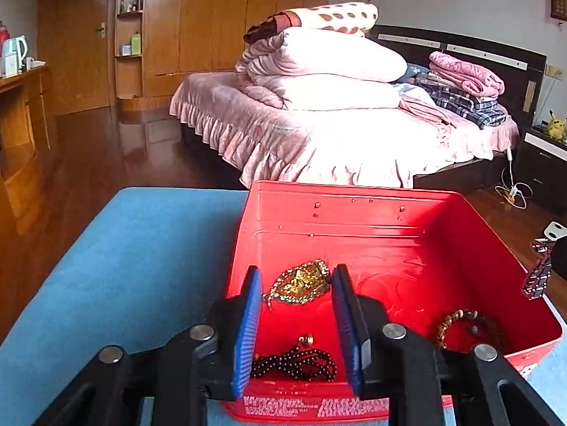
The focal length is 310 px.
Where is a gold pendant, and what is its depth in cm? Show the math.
Position in the image: (299, 280)
Opposite edges: (290, 268), (305, 304)
Apparent size = sqrt((305 - 290)**2 + (304 - 268)**2) = 39 px
Physical size ~ 1.6 cm
Distance from the camera = focal length * physical size / apparent size = 310 * 1.6 / 39 = 12.7 cm
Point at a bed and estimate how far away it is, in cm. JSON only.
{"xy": [347, 134], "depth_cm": 99.2}
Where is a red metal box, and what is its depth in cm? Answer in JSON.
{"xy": [377, 225], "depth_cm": 35.6}
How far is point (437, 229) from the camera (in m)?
0.356
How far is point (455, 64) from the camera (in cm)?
150.9
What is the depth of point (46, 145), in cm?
153.5
